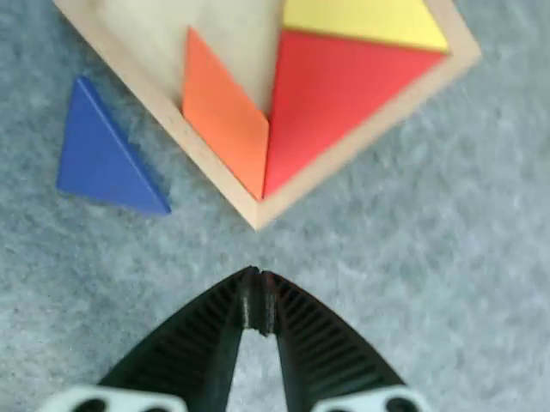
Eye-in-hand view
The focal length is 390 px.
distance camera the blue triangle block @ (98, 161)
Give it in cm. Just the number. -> 16.0
